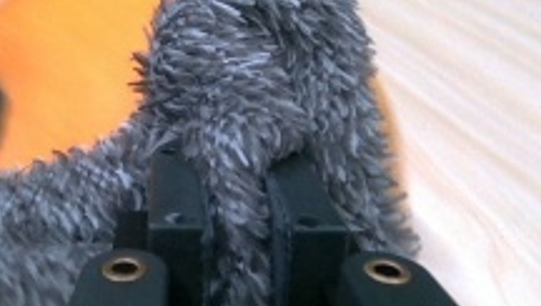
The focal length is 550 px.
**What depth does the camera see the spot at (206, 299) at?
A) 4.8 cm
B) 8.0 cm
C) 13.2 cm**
B) 8.0 cm

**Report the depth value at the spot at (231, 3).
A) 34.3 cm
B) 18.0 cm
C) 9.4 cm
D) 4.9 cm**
C) 9.4 cm

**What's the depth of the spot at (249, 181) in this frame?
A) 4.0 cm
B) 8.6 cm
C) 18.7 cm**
B) 8.6 cm

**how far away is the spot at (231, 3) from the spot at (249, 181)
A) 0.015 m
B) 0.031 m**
B) 0.031 m

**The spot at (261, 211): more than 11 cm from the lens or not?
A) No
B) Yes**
A) No

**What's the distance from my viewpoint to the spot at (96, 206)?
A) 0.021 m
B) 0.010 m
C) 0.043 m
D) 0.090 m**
D) 0.090 m

